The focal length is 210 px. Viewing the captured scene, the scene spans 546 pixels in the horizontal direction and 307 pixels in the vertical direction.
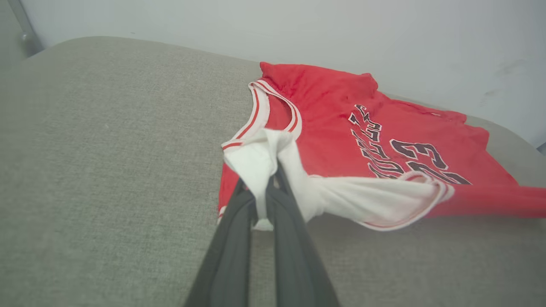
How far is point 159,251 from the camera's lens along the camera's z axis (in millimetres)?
148

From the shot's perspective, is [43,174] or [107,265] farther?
[43,174]

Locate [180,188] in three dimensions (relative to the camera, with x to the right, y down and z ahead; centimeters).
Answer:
(-8.0, 3.7, 18.2)

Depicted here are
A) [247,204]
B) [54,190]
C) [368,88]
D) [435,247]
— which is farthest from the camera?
[368,88]

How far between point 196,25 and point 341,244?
59.3 cm

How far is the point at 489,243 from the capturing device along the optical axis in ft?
0.718

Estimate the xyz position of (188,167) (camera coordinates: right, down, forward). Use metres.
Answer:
(-0.079, 0.021, 0.198)

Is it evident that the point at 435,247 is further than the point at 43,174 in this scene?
Yes

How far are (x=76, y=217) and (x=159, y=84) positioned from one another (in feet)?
0.629

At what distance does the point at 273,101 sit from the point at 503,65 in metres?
0.797

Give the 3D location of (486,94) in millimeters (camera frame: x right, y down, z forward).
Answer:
(728, -175, 673)

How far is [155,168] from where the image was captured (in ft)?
0.624

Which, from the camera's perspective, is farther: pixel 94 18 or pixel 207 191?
pixel 94 18

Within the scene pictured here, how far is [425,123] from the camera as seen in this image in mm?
359

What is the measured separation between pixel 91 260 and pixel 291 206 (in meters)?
0.154

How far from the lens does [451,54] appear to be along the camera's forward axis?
583 millimetres

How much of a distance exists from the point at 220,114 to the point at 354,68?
0.502 meters

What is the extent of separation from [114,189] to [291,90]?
250 millimetres

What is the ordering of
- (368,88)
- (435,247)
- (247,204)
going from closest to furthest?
(247,204)
(435,247)
(368,88)

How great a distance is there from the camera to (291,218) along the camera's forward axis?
0.067 m

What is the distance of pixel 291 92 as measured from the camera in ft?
1.041

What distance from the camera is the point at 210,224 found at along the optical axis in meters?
0.167

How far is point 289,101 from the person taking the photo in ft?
0.969
